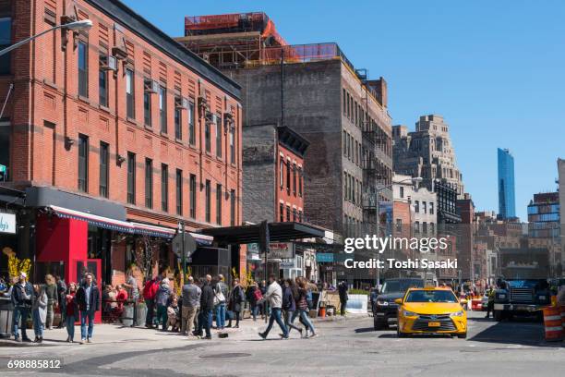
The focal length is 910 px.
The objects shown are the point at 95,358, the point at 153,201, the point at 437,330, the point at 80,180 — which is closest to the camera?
the point at 95,358

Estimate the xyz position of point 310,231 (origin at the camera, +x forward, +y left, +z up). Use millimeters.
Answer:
(42406, -1313, -2002)

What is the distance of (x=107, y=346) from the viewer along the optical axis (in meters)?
22.9

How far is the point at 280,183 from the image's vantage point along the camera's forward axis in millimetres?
60750

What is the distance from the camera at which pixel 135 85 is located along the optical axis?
37.7 m

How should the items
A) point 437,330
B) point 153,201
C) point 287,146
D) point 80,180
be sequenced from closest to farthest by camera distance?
point 437,330 < point 80,180 < point 153,201 < point 287,146

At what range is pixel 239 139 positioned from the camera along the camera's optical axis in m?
50.8

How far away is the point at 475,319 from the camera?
132 ft

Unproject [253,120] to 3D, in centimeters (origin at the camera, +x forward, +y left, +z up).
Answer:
(7106, 227, 530)

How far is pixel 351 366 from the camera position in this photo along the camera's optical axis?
56.1 feet

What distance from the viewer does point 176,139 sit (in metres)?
42.0

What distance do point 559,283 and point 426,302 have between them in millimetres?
22834

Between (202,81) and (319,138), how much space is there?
27.2 metres

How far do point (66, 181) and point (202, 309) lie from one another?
8.31 meters

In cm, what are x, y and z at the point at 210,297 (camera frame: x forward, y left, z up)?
(2566, 202, -309)

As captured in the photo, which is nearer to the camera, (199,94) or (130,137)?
(130,137)

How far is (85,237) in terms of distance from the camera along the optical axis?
30.9 meters

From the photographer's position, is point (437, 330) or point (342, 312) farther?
point (342, 312)

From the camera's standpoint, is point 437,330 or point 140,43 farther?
point 140,43

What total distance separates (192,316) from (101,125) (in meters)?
10.6

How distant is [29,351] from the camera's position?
20469 millimetres

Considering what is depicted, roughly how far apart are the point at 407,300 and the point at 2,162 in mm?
13698

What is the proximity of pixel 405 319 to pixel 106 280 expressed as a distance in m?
14.0
